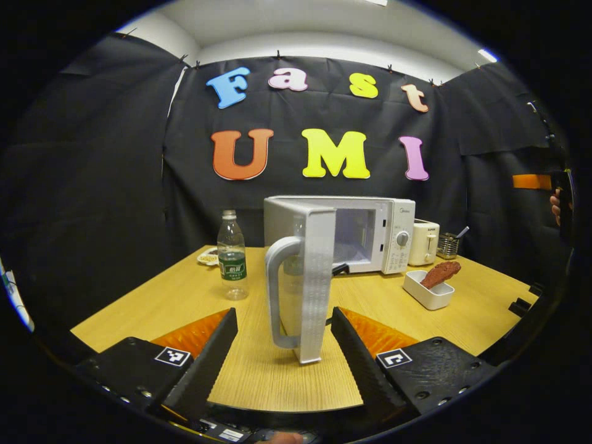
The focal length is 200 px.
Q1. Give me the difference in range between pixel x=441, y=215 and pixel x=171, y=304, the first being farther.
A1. By about 60.5 cm.

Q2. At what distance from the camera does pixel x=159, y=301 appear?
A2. Close to 33.7 cm.

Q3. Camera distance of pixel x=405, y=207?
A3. Roughly 47.7 cm from the viewpoint.

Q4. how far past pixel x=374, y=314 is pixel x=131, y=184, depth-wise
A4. 27.6 cm.

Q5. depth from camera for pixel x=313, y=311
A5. It's 18.8 cm away.

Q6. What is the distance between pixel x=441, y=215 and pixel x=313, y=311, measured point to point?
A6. Just about 114.9 cm.

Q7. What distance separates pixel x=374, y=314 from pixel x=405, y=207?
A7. That's roughly 32.3 cm.

